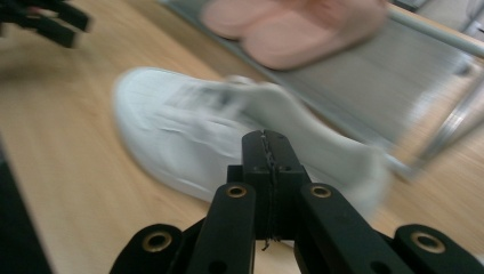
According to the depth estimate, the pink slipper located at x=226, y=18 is 0.360 metres from the camera.
